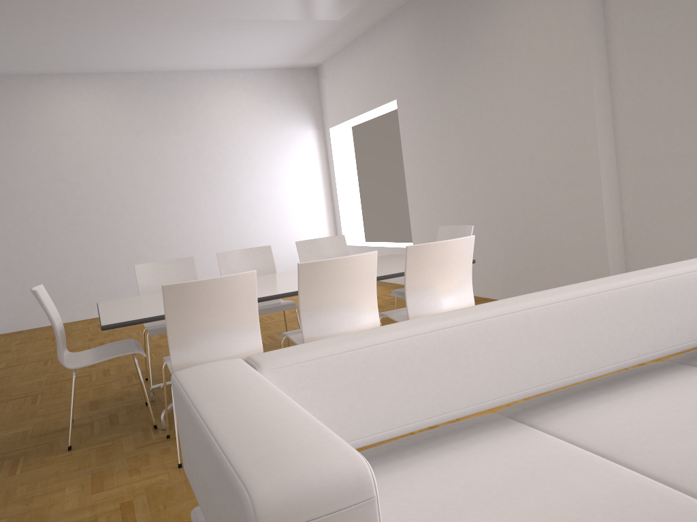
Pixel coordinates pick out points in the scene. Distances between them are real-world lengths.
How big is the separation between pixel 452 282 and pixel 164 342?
3.76m

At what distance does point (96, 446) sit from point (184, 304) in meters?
1.17

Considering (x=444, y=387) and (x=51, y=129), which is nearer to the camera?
(x=444, y=387)

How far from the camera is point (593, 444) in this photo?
1.55 metres

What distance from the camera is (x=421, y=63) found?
710 cm

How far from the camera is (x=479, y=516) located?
1.27 m

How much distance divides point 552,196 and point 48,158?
680 centimetres

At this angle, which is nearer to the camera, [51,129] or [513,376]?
[513,376]

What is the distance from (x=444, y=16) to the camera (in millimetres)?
6560

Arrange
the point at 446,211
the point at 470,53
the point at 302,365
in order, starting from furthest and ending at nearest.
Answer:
the point at 446,211 > the point at 470,53 > the point at 302,365

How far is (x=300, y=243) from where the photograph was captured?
5350 millimetres

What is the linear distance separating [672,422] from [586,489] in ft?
1.46

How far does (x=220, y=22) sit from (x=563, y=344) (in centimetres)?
645

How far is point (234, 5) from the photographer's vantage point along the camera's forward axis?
6096 millimetres

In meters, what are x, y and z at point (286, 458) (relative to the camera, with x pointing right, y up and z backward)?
(-0.09, -0.31, -0.88)

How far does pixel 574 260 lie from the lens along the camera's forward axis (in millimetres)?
5306

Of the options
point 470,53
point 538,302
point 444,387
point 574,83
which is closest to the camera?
point 444,387

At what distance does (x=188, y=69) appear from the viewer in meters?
9.14

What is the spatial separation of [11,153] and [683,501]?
9002mm

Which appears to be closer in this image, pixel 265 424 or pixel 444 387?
pixel 265 424

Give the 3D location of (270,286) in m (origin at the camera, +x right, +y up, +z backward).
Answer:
(-0.52, -0.25, -4.01)

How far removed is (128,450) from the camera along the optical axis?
3.34m

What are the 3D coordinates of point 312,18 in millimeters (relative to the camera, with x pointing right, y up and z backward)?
(-404, 2600, -6822)
